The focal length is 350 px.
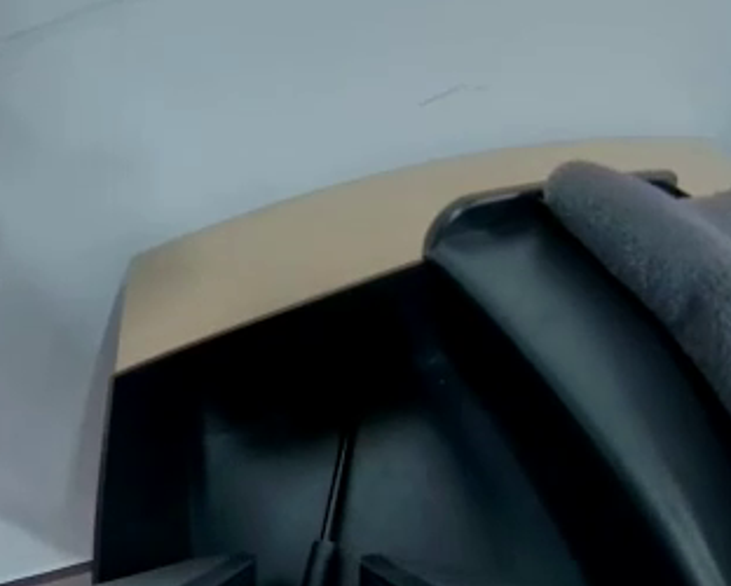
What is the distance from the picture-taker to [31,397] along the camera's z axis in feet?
1.223

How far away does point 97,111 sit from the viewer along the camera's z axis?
0.268m

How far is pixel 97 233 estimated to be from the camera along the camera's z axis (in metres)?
0.326

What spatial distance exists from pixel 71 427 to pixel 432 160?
26.37 inches

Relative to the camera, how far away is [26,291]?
1.023 ft

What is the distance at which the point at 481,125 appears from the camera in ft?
1.429

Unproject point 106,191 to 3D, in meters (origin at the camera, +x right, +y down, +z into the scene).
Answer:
(-0.256, -0.117, 0.309)

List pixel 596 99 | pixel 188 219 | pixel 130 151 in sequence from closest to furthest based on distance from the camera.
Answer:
1. pixel 130 151
2. pixel 188 219
3. pixel 596 99

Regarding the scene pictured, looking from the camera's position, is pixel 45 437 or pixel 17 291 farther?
pixel 45 437

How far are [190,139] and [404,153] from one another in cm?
23.5

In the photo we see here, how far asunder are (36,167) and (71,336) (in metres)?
0.221

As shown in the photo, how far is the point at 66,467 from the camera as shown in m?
0.441

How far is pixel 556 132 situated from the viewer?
477 mm

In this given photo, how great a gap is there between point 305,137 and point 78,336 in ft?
1.226

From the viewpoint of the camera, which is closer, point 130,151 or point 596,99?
point 130,151

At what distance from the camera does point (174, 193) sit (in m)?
0.344

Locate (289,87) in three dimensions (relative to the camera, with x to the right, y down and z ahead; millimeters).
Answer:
(-69, -204, 334)

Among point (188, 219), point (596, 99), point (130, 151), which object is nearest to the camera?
point (130, 151)

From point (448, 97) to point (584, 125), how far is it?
24.2 cm

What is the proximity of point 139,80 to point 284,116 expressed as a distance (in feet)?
0.463

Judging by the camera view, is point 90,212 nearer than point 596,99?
Yes

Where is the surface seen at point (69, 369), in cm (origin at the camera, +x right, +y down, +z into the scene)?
(-41.3, 8.9, 38.6)

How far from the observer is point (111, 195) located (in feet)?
1.029
